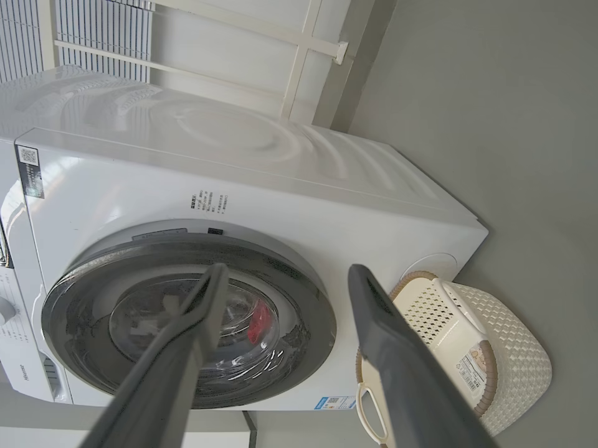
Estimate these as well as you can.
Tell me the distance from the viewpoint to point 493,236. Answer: 561 millimetres.
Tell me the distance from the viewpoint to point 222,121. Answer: 641 millimetres.
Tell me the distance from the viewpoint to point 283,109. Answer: 1306 millimetres.
